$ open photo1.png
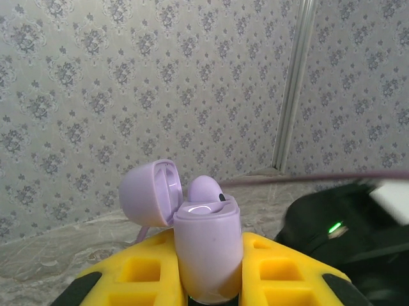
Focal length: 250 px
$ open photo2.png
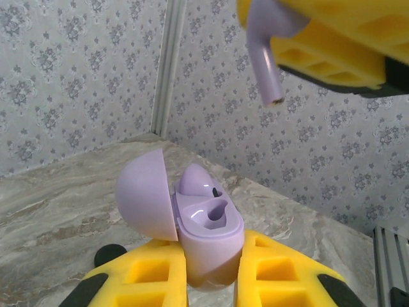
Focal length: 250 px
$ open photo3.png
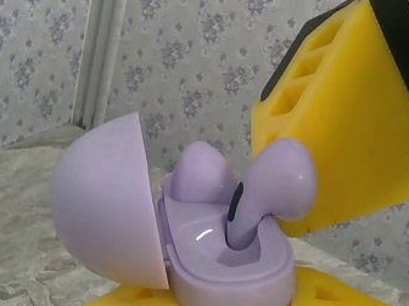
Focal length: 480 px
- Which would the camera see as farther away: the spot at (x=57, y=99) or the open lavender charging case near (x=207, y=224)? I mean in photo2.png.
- the spot at (x=57, y=99)
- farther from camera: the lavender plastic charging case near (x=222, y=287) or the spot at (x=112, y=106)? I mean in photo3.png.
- the spot at (x=112, y=106)
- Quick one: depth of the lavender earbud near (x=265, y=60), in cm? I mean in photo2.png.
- 6.8cm
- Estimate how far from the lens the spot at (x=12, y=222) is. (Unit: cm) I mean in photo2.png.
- 41.4cm
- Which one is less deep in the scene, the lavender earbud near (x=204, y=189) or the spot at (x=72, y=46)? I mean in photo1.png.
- the lavender earbud near (x=204, y=189)
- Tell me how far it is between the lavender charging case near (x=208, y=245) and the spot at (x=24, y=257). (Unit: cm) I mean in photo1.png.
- 62.4cm
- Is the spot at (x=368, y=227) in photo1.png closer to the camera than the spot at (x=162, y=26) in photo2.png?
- yep
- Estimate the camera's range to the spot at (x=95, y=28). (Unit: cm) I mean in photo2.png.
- 57.6cm
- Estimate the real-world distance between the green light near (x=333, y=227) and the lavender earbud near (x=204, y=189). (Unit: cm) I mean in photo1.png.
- 10.8cm
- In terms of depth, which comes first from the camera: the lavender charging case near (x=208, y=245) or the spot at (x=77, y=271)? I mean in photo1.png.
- the lavender charging case near (x=208, y=245)
